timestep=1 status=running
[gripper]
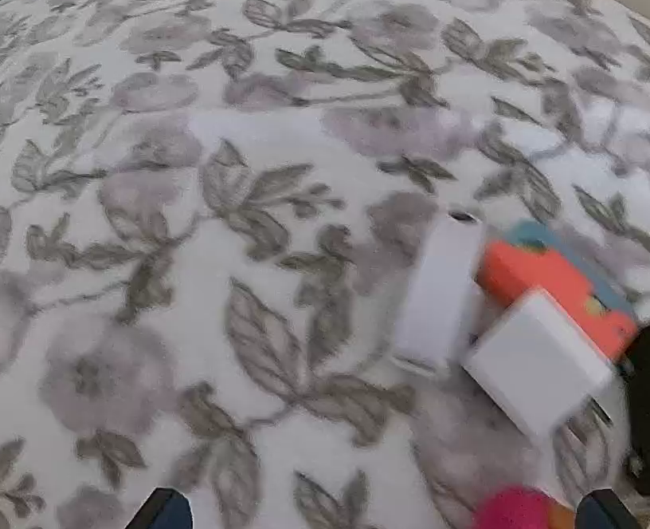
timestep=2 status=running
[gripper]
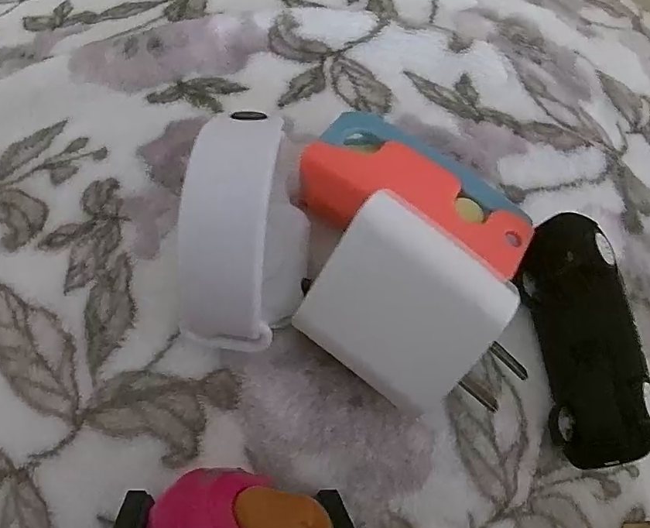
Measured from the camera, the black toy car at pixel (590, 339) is 12.1 cm away.
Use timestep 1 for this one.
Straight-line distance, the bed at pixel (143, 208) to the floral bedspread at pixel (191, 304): 6.9 cm.
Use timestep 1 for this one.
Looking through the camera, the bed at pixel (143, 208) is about 24.7 cm away.
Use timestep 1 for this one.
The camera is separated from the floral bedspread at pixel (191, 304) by 21.7 cm.
